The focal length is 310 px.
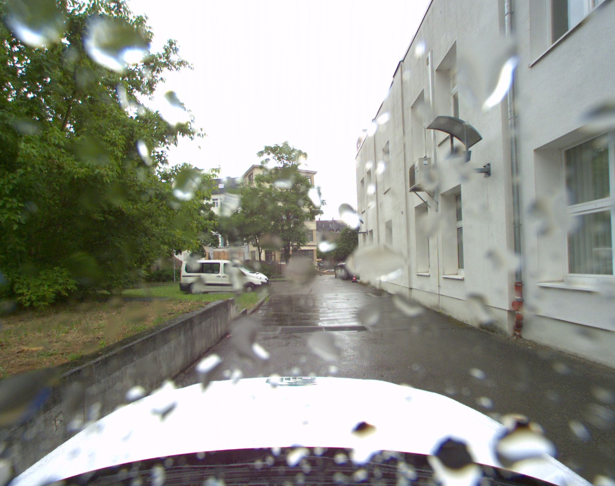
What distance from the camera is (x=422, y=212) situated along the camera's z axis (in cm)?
1099

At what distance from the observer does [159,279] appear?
29.4 meters

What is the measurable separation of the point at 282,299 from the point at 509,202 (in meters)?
9.14

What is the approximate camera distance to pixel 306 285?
2080 cm

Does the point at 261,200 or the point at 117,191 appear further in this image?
the point at 261,200

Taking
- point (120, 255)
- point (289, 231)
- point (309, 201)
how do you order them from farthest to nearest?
point (309, 201) → point (289, 231) → point (120, 255)

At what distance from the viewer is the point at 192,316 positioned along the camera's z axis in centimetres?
479

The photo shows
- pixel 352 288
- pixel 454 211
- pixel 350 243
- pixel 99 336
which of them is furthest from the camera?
pixel 350 243

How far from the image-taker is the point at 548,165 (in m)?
5.68

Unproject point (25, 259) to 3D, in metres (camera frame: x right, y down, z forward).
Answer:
(-5.13, 0.30, 5.18)

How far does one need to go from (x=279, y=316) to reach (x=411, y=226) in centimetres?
567

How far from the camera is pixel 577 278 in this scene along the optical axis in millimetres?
5245

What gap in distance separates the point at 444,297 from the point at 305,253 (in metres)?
56.1

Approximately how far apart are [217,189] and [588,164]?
22.2 ft

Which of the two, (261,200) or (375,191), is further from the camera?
(261,200)

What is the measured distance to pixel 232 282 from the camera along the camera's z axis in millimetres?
15730

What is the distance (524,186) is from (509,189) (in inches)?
13.8

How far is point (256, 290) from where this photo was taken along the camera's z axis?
1486cm

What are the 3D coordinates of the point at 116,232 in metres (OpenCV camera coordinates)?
(-4.24, -0.22, 6.47)

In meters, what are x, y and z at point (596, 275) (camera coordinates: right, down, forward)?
(4.35, 0.51, 4.95)

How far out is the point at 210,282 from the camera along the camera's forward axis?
15.7m

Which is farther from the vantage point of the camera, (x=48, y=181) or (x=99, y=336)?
(x=48, y=181)

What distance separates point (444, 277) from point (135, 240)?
26.0 feet
